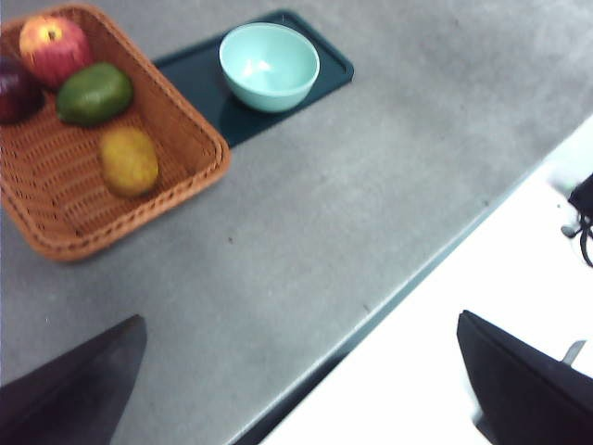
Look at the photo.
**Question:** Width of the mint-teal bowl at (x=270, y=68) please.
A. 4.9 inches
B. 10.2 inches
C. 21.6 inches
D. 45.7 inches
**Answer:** A. 4.9 inches

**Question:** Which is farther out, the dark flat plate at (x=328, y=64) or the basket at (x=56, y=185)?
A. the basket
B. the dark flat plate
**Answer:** B. the dark flat plate

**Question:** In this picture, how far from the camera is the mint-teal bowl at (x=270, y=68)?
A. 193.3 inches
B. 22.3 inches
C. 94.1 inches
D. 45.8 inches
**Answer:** B. 22.3 inches

